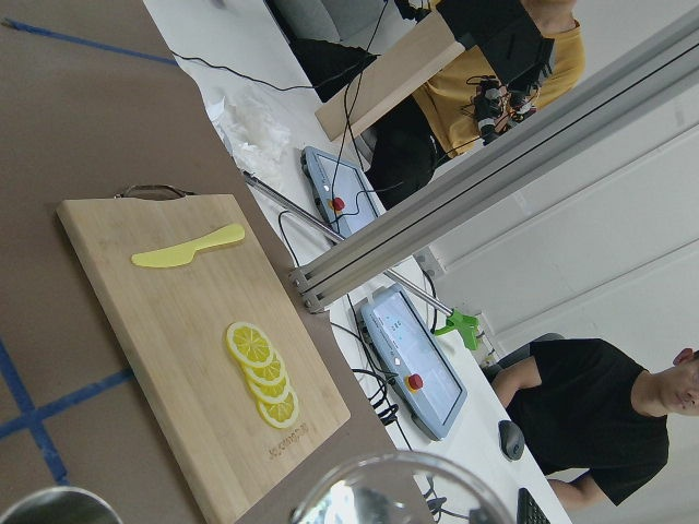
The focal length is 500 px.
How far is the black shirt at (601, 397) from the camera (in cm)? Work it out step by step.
Actual span ≈ 39.9 cm
Opposite edges: (571, 468), (621, 351)
Apparent span = sqrt((621 - 571)^2 + (468 - 351)^2) = 127 px
Distance = focal length * actual span / apparent span = 500 * 39.9 / 127 = 157.1 cm
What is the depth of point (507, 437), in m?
1.223
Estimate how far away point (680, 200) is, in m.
2.114
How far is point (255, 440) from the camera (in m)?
0.499
